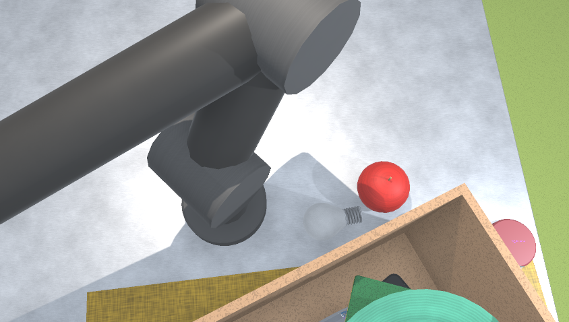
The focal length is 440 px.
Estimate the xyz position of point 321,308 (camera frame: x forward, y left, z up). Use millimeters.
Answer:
(625, -52, -209)

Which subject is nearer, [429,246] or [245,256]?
[429,246]

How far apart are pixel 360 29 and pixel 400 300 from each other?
1.688 ft

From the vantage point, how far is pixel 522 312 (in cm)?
44.9

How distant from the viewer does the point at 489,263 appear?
0.470m

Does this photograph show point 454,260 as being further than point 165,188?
No

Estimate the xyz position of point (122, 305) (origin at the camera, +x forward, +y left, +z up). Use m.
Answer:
(0.623, 0.229, -0.204)

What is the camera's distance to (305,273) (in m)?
0.429

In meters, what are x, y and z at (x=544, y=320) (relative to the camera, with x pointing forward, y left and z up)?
(0.420, -0.247, -0.152)

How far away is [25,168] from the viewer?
0.341m

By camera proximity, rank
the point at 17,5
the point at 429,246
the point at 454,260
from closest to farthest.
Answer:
the point at 454,260 → the point at 429,246 → the point at 17,5

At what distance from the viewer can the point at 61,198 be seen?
2.217 feet

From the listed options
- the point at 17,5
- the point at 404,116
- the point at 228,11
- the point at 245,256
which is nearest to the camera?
the point at 228,11

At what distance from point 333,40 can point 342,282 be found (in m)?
0.387

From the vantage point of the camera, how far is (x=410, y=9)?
810 mm

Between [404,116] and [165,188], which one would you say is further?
[404,116]

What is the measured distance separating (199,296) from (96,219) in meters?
0.196

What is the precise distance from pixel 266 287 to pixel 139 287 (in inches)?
11.36

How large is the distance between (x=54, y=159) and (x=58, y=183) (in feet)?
0.087

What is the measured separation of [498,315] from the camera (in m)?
0.500

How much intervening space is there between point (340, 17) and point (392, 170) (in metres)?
0.332

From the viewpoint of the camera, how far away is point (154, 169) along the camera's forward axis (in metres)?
0.493

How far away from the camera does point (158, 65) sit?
0.338 m
